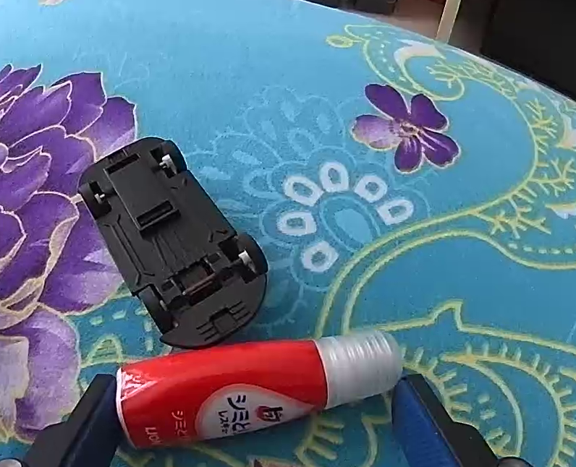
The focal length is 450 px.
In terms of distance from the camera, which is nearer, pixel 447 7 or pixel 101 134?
pixel 101 134

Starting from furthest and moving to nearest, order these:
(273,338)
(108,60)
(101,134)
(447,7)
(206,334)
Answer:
1. (447,7)
2. (108,60)
3. (101,134)
4. (273,338)
5. (206,334)

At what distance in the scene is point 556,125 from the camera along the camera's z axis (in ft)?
0.592

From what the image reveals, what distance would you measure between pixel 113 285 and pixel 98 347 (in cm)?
2.2

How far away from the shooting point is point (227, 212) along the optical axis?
0.495ft

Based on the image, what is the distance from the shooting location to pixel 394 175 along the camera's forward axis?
15.9 cm

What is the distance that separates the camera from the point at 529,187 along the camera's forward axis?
160mm

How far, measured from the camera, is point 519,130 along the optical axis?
0.175 m

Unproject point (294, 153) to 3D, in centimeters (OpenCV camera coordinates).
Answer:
(0.2, -3.0, 16.4)

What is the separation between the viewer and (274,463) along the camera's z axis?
111 mm

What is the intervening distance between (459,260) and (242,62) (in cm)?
12.9

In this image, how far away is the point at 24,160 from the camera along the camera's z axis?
0.540ft

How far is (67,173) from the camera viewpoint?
0.528ft

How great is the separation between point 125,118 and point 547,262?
0.177m

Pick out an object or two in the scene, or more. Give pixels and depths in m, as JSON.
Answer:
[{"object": "grey cap", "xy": [362, 365], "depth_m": 0.110}, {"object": "black toy car", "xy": [179, 246], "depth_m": 0.119}]

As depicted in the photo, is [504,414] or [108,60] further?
[108,60]

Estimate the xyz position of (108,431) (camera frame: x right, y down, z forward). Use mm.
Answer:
(-44, 48, 95)

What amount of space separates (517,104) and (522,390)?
0.431ft
